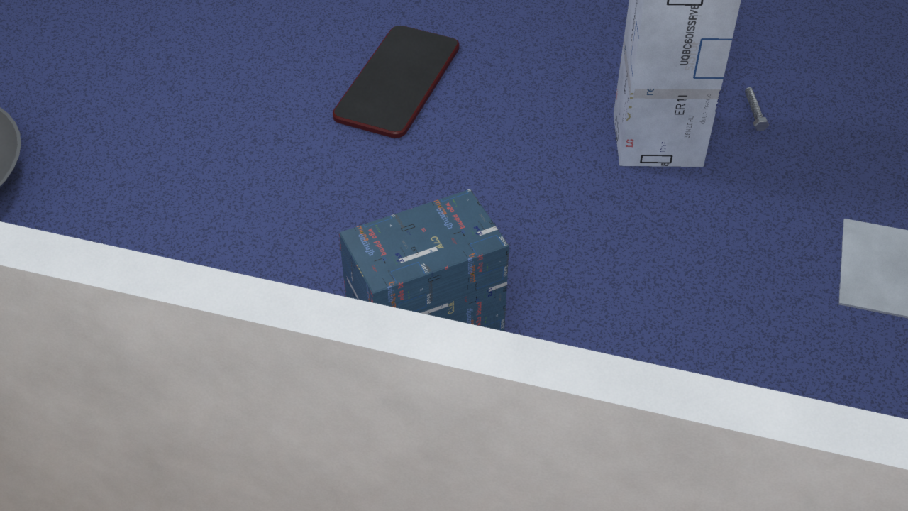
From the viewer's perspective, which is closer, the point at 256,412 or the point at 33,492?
the point at 256,412

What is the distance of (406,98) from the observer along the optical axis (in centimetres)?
109.9

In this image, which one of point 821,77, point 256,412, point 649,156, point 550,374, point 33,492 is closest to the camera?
point 550,374

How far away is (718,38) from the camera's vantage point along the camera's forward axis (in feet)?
3.081

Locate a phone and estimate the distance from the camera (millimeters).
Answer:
(396, 81), 1115 millimeters

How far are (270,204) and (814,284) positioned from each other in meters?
0.473

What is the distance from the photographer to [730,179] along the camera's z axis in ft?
3.400

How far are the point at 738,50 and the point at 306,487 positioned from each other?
82.0cm

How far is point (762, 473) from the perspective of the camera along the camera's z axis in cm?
39.2

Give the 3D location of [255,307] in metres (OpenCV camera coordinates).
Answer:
(-0.072, 0.019, 0.414)

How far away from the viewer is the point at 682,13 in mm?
921

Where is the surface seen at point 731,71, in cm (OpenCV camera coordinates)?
(27.7, -18.4, 114.0)

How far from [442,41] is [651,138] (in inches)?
10.17

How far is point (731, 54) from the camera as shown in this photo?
1158 millimetres

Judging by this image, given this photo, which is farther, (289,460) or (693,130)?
(693,130)

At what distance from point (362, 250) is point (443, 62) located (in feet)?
1.402

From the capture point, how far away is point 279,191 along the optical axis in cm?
102.5

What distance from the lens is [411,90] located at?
1.106m
